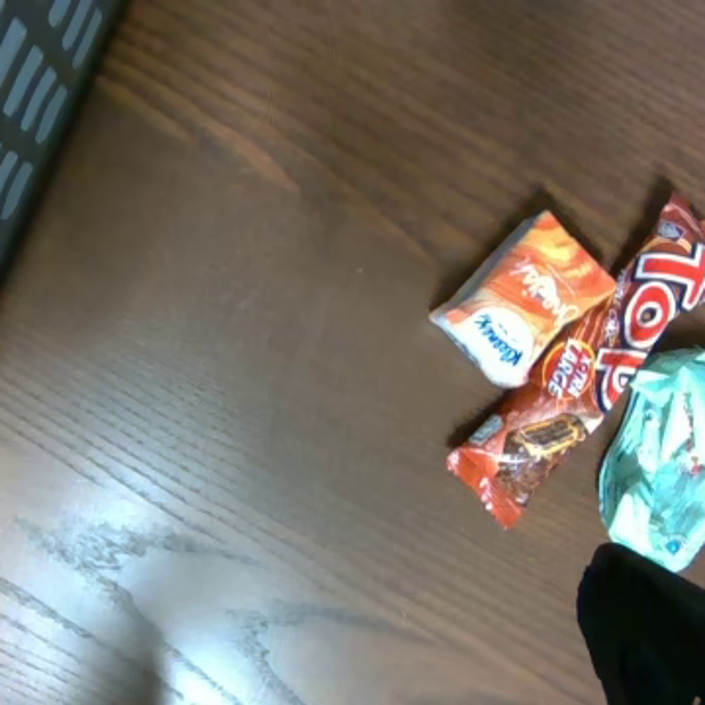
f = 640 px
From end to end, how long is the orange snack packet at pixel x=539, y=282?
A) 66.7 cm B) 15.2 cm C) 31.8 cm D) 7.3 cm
D) 7.3 cm
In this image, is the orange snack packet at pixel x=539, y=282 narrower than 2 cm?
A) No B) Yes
A) No
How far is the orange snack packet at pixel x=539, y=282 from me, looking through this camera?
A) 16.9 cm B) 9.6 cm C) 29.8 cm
C) 29.8 cm
